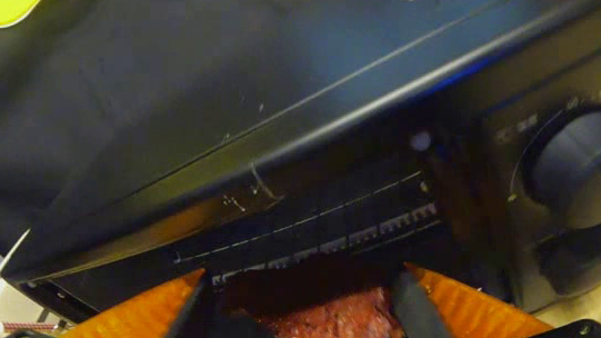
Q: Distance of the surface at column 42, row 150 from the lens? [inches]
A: 19.4 inches
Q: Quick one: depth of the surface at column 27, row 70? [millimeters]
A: 418 millimeters
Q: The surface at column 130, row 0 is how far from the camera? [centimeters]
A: 37.0 centimeters
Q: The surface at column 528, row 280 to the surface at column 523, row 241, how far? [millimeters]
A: 38 millimeters
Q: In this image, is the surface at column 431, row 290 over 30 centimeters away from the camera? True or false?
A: False
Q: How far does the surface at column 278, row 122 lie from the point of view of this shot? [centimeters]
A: 9.9 centimeters
